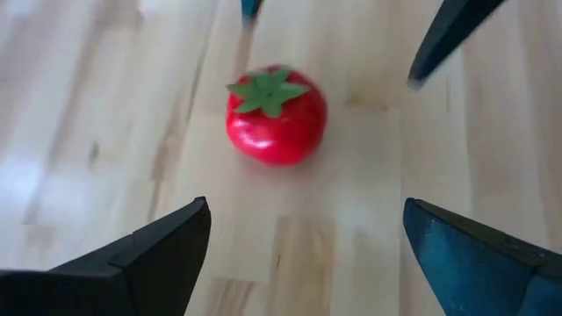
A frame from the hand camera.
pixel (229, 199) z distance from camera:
22 cm
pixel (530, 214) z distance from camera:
19 cm
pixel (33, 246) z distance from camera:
23 cm
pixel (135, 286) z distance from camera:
6 cm
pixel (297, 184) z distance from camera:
22 cm
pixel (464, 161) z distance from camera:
20 cm
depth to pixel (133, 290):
6 cm
